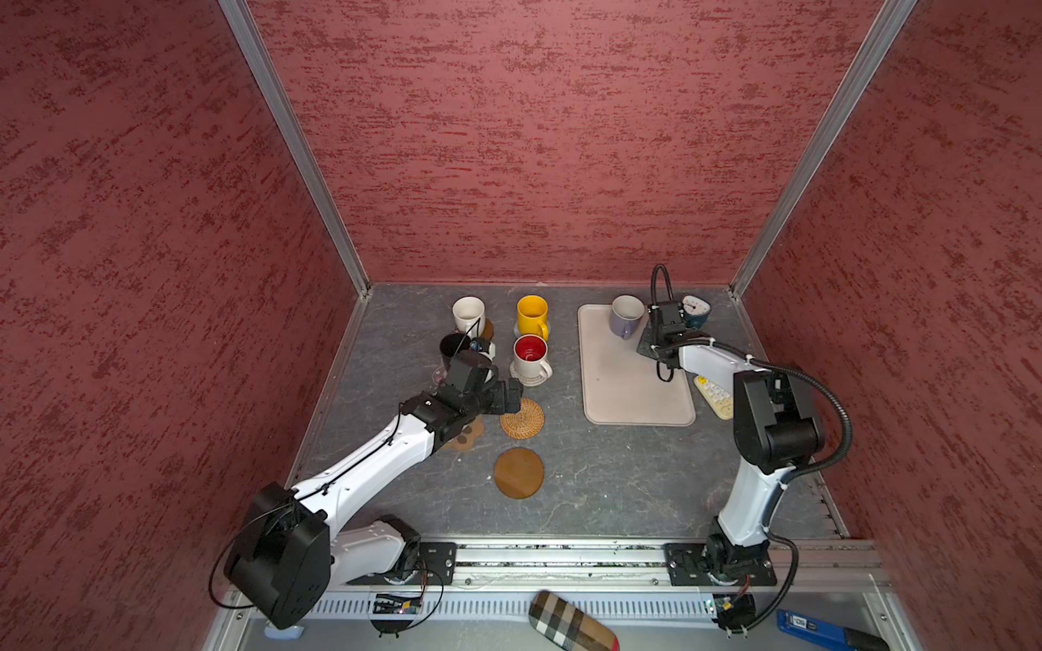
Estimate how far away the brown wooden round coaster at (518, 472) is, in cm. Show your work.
Real size: about 11.0 cm
Endpoints: (500, 490), (537, 454)
Size in pixels = sqrt((537 - 500)^2 + (490 - 454)^2) = 52 px
Focal length: about 390 px
Depth = focal length * real size / size in pixels = 390 * 11.0 / 52 = 82.5 cm
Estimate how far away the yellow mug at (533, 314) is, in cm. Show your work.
Real size: about 11.8 cm
Endpoints: (533, 293), (533, 336)
Size in pixels = 336 - 293 = 43 px
Depth = focal length * real size / size in pixels = 390 * 11.8 / 43 = 107.0 cm
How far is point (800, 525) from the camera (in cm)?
81.1
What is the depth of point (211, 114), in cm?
69.0
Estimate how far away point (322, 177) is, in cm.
98.9
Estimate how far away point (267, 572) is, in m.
0.417
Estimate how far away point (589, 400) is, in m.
0.981
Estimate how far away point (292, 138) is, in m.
0.890
